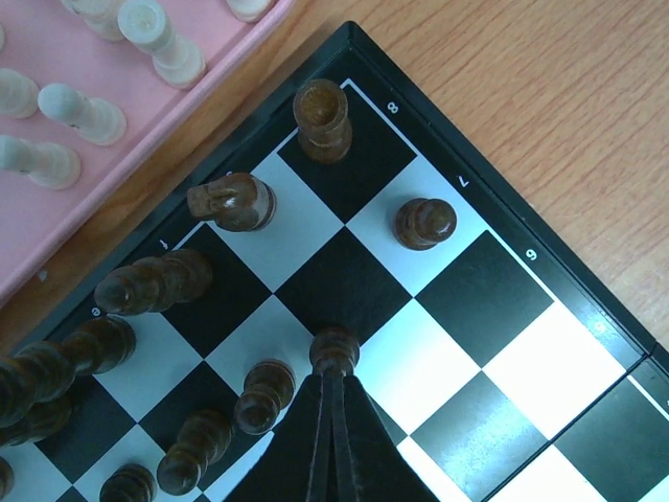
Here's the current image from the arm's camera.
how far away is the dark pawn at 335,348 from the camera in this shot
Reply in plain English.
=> Looks like 11.7 cm.
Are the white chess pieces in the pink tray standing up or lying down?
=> They appear to be standing up.
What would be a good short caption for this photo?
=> Gripper above a chessboard
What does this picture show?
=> A gripper reaches over a black and white chessboard with dark brown chess pieces on it, next to a pink tray of white pieces on a wooden table.
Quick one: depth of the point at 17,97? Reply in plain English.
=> Roughly 13.9 cm.
